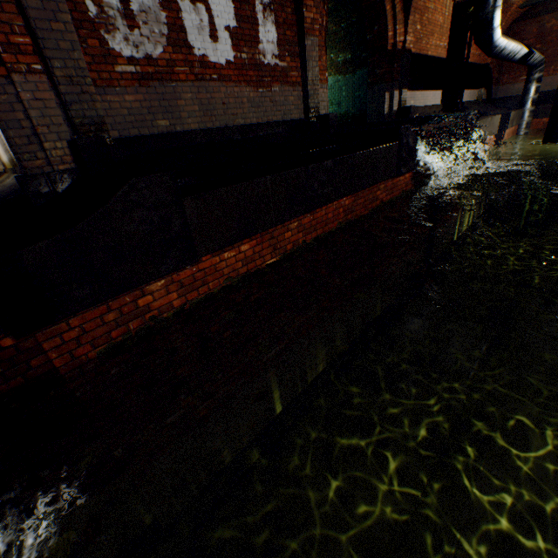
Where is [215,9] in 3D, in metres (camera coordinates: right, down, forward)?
(-1.10, -4.68, 4.84)

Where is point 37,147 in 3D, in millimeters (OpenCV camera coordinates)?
(-3247, -1761, 3744)

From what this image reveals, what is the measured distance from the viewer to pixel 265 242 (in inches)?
157

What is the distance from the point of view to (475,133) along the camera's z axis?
9.55 metres

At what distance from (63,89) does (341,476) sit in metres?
7.16

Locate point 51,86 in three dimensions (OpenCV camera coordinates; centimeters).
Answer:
(-298, -252, 366)

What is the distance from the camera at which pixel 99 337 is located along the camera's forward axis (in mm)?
2738

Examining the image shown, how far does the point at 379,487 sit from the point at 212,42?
8.27 meters

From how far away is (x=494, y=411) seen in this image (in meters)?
5.86

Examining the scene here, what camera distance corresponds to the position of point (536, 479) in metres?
4.86

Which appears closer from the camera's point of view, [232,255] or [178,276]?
[178,276]

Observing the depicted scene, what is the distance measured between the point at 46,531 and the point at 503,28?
23641 mm

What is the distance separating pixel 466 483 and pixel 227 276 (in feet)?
17.7

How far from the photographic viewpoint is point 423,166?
7766mm

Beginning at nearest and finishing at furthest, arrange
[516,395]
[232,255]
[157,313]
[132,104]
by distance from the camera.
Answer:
[157,313]
[232,255]
[132,104]
[516,395]

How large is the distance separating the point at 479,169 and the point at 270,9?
10.3m

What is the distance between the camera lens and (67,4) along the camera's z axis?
11.7ft

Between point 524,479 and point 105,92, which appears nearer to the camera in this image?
point 105,92

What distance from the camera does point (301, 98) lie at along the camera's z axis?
6.70 metres

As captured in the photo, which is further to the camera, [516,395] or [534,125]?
[534,125]

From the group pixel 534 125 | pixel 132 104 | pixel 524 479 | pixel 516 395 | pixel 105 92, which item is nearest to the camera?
pixel 105 92

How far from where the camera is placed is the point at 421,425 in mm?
5613

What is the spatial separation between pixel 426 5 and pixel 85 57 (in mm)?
11593
